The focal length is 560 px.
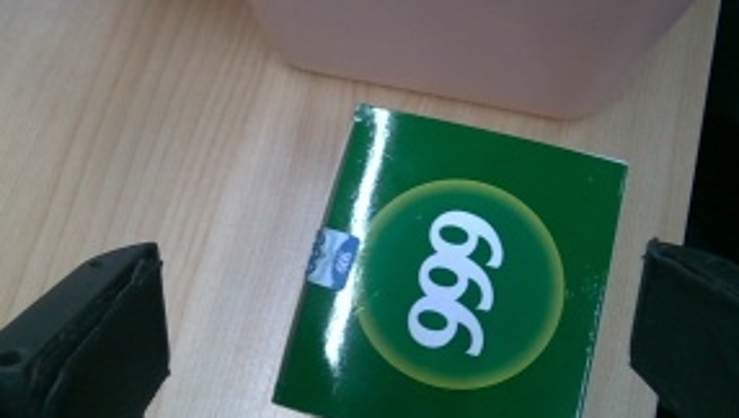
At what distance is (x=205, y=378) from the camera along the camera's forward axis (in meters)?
0.214

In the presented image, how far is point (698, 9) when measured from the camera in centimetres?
24.6

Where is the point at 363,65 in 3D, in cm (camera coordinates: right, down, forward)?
(-0.3, -5.8, 23.1)

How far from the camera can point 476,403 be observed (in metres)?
0.137

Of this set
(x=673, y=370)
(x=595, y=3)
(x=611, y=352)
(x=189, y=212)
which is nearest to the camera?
(x=673, y=370)

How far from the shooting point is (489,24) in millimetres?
188

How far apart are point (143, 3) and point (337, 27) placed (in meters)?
0.114

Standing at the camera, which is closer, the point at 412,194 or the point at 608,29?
the point at 412,194

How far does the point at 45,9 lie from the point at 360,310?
0.232 meters

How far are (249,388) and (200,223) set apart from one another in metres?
0.071

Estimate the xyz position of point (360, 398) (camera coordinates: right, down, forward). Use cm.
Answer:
(-0.2, 4.8, 13.9)

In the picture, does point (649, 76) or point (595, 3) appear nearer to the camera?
point (595, 3)

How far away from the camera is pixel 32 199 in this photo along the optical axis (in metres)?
0.238

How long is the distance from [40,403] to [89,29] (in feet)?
0.814

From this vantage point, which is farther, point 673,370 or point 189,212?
point 189,212

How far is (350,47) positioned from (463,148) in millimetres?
86

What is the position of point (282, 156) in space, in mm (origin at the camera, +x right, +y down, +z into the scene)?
(-37, -22, 239)

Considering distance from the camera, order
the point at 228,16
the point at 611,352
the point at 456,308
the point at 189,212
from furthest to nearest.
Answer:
the point at 228,16 → the point at 189,212 → the point at 611,352 → the point at 456,308

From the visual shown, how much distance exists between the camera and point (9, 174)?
9.53 inches

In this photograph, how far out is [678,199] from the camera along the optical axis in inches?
8.83

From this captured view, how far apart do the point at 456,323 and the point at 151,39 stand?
0.200 meters

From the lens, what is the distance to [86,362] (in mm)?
67

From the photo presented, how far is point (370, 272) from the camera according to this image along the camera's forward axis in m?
0.147
